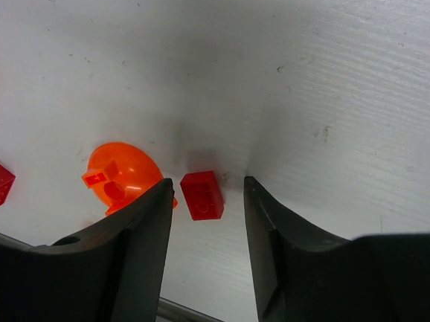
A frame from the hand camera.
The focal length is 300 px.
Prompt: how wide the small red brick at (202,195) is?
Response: My estimate is 1.9 cm.

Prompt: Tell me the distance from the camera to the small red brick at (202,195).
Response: I'd estimate 14.8 cm.

